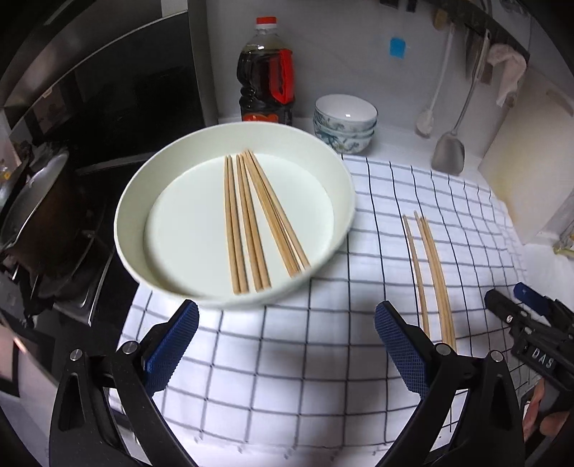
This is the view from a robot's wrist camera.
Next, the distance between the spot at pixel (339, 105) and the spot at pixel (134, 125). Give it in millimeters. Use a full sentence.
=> The estimated distance from the spot at pixel (134, 125) to the spot at pixel (339, 105) is 424 mm.
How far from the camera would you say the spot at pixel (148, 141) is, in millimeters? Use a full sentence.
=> Looking through the camera, the spot at pixel (148, 141) is about 373 mm away.
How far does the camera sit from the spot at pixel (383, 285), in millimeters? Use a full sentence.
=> From where the picture was taken, the spot at pixel (383, 285) is about 251 mm away.
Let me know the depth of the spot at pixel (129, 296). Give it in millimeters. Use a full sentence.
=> In this image, the depth of the spot at pixel (129, 296) is roughly 230 mm.
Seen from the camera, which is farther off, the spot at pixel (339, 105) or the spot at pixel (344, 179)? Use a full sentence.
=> From the camera's viewpoint, the farther of the spot at pixel (339, 105) and the spot at pixel (344, 179) is the spot at pixel (339, 105).
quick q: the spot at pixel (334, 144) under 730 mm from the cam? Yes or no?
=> yes
